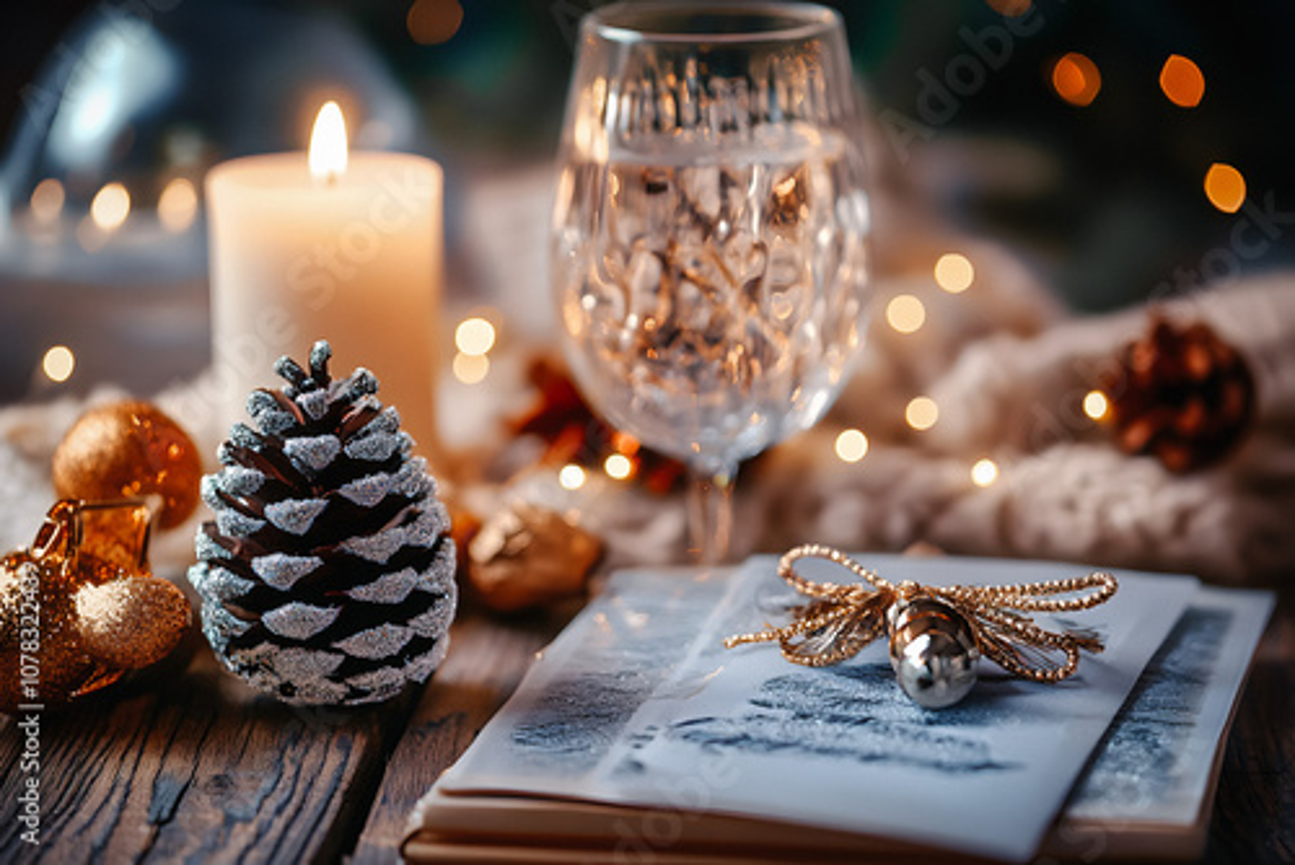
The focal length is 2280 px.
The estimated depth of the gold beaded dragonfly ornament at pixel [933, 628] from the camera is 20.5 in.
Along the camera's viewing axis, the white pillar candle at pixel [327, 270] is 25.3 in out.
Going straight from the small gold bauble at pixel [130, 459] to the frosted pine cone at pixel [325, 545] covers 3.5 in.
